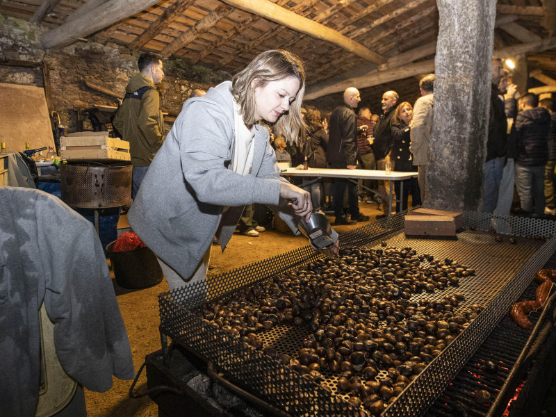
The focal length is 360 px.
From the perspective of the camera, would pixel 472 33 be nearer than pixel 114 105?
Yes

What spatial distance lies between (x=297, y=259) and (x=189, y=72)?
7767 millimetres

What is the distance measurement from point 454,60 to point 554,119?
16.9 ft

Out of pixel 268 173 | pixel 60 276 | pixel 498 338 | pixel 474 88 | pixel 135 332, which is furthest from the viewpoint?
pixel 474 88

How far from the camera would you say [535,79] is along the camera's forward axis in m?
12.1

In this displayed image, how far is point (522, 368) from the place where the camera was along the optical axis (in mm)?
1292

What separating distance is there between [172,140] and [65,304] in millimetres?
772

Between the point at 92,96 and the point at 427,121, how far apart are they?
6.10 m

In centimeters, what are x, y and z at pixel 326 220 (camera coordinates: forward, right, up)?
(178, 24, -6)

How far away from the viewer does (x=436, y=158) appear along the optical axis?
3.65 meters

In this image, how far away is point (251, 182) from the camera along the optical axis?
4.45 ft

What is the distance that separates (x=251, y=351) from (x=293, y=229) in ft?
3.21

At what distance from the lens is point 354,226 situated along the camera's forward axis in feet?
20.7

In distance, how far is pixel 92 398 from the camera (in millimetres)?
2195

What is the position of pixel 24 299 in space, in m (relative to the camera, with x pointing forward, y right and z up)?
(1.23, -0.85, -0.31)

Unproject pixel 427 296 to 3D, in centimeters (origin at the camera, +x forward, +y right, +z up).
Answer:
(188, 78, -46)

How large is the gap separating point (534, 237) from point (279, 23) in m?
6.34

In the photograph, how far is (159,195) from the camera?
166 centimetres

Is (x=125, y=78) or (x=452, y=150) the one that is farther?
(x=125, y=78)

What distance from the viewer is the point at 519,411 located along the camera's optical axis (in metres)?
1.19

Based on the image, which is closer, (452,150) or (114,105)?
(452,150)

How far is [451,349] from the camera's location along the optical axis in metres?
1.17

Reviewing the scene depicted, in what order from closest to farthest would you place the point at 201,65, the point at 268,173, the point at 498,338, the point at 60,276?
the point at 60,276 < the point at 498,338 < the point at 268,173 < the point at 201,65
